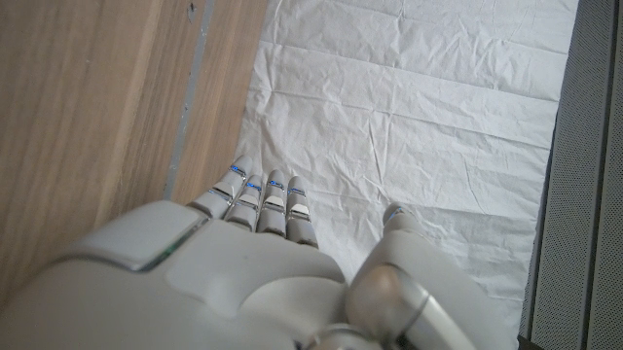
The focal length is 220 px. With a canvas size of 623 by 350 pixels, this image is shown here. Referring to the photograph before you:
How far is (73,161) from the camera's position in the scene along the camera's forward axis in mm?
126

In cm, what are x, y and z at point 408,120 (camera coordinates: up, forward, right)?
(14.0, 54.3, 25.5)

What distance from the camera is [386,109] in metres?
0.54

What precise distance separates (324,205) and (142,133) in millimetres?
382

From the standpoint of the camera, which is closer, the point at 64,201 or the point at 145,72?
the point at 64,201

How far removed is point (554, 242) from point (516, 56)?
1076 mm

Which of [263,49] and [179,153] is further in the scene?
[263,49]

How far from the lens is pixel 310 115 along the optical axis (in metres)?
0.51

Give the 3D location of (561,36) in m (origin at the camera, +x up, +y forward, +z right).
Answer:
(0.367, 0.595, 0.700)

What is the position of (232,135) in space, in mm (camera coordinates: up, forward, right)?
(85, 446, -156)

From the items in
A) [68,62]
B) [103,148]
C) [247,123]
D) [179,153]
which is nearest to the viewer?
[68,62]

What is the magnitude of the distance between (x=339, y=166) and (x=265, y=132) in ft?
0.62

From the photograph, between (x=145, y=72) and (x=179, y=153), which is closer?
(x=145, y=72)

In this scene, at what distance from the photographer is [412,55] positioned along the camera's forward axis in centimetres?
54.9

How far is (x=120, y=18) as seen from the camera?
0.450ft

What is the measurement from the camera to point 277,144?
0.50 m

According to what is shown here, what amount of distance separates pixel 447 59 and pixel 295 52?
1.293ft

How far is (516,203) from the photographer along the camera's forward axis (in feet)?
1.92

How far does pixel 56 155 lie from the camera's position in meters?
0.12

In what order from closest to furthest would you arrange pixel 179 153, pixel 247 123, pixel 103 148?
pixel 103 148
pixel 179 153
pixel 247 123

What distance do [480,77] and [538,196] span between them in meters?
0.35

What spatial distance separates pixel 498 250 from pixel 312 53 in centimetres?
68.6

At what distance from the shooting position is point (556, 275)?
1.08 metres
